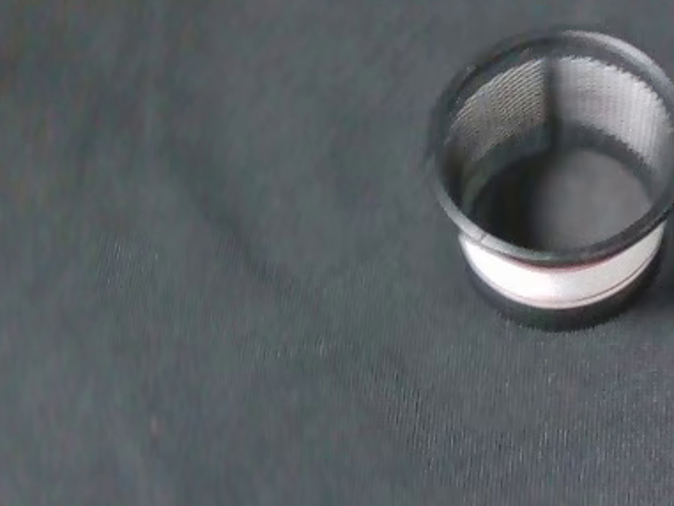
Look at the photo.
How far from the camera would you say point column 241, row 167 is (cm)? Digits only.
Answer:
49.9
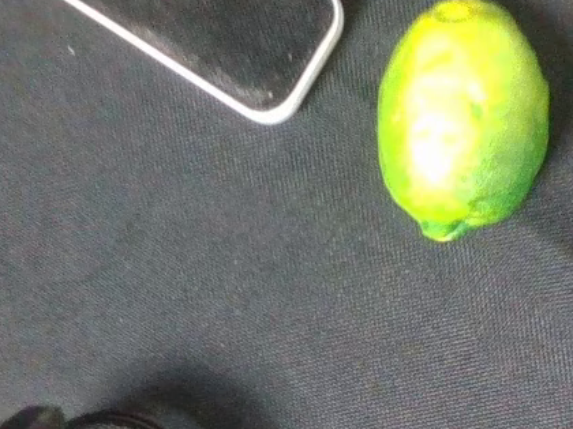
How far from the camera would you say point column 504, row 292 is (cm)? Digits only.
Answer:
34.4
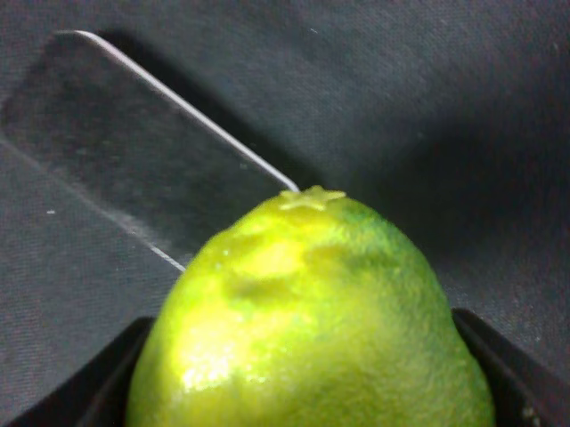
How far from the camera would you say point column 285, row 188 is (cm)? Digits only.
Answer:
22.4
